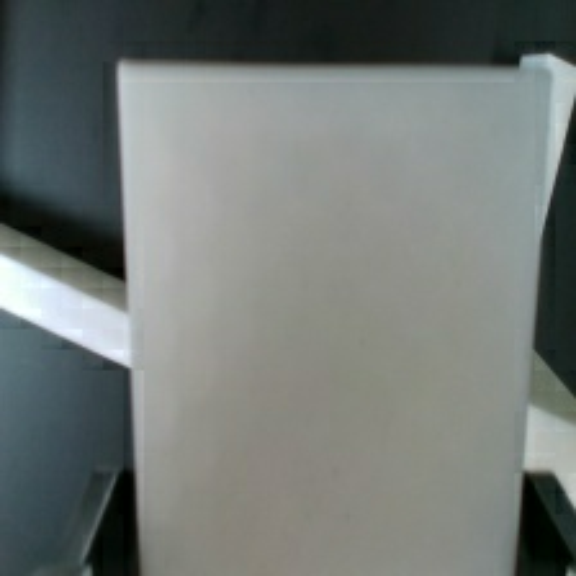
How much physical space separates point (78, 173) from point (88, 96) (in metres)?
0.03

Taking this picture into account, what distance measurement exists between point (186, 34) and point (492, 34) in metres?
0.20

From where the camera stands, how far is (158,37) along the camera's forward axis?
0.26 metres

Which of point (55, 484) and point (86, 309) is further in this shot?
point (55, 484)

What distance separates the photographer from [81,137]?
10.60 inches

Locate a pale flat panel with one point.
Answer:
(322, 284)

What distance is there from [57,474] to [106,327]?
10.4 centimetres

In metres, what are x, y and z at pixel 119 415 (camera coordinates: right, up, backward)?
(-0.127, -0.055, -0.300)

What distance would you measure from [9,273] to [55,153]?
2.07 inches

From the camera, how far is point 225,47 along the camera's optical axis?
26.2 centimetres

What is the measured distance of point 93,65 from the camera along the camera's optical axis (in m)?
0.26

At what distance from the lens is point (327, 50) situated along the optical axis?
0.858 ft

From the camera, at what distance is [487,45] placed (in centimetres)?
26.0

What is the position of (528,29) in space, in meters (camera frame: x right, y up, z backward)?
(0.150, 0.091, -0.258)

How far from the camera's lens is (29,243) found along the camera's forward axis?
26.9cm

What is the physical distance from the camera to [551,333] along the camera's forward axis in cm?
28.7

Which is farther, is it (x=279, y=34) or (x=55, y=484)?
(x=55, y=484)

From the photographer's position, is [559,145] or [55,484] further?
[55,484]
